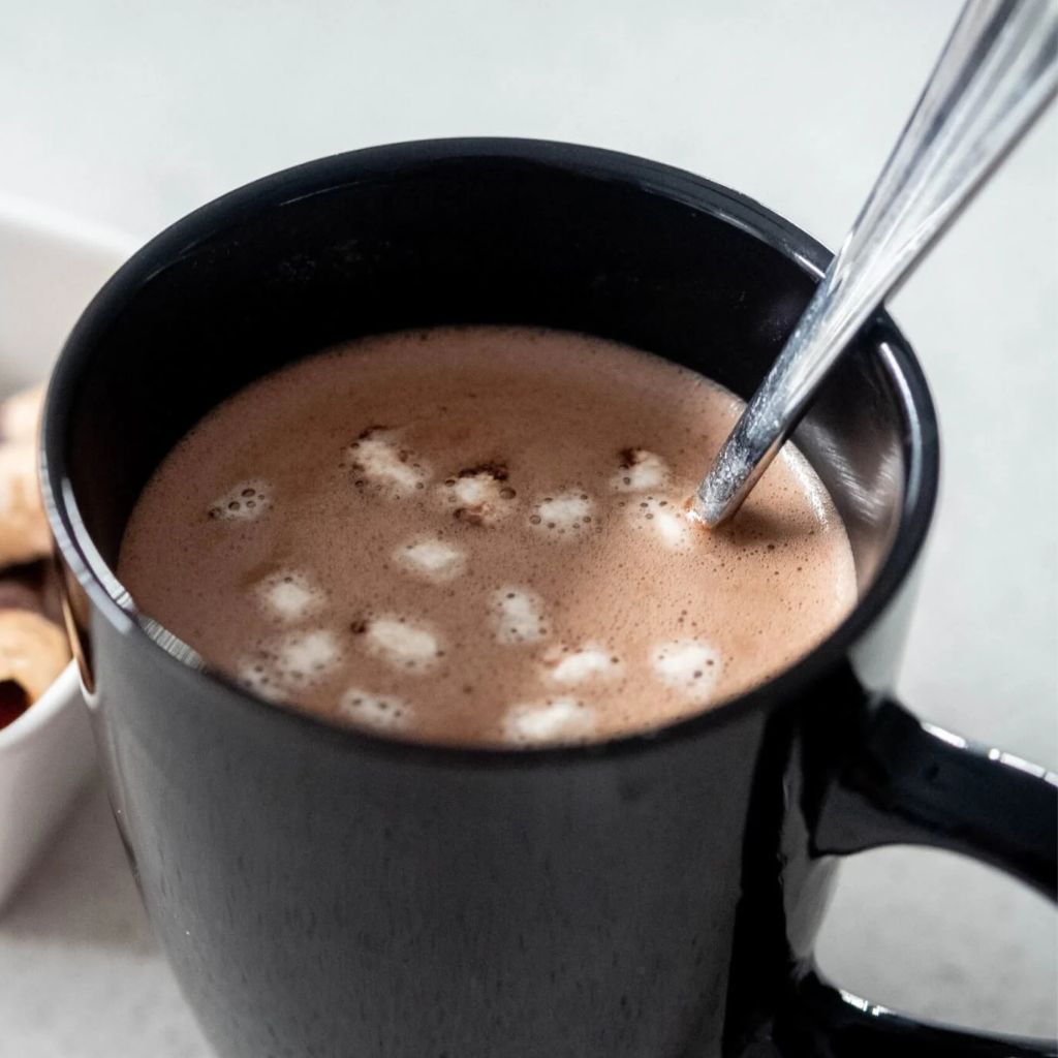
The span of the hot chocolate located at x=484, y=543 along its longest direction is 3 in.
